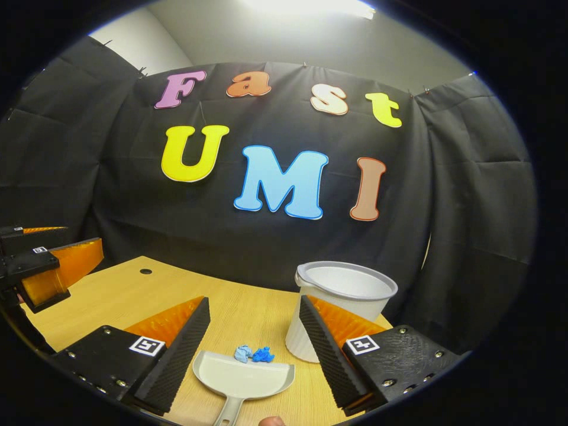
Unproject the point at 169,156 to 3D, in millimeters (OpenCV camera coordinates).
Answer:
(-521, -308, 731)

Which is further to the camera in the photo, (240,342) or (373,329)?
(240,342)

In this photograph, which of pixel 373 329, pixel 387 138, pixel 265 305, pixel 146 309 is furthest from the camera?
pixel 387 138

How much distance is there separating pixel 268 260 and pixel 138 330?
2.172 feet

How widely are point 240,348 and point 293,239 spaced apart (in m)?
0.49

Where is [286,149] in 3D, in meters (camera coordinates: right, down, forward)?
(0.018, -0.295, 0.740)

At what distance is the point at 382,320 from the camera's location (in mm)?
465

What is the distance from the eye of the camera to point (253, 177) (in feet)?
2.39

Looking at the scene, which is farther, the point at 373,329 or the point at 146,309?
the point at 146,309

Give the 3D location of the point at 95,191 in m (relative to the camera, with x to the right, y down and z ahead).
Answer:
(-1.094, -0.157, 0.691)

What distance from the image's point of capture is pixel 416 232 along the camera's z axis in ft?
2.33

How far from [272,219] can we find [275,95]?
2.206ft

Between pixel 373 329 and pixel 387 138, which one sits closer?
pixel 373 329

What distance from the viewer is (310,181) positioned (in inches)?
28.34

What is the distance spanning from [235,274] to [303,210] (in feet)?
1.29

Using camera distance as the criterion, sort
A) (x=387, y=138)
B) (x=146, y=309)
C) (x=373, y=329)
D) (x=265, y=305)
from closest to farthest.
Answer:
(x=373, y=329)
(x=146, y=309)
(x=265, y=305)
(x=387, y=138)

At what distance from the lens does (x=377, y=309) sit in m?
0.26

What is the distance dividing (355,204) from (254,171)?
42.6 cm

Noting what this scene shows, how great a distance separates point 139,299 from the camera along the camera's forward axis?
36.1cm

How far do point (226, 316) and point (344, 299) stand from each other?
34.7cm

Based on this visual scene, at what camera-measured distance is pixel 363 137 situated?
0.74 m

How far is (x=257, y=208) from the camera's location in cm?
72.3

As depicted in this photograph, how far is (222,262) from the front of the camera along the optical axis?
2.336 feet
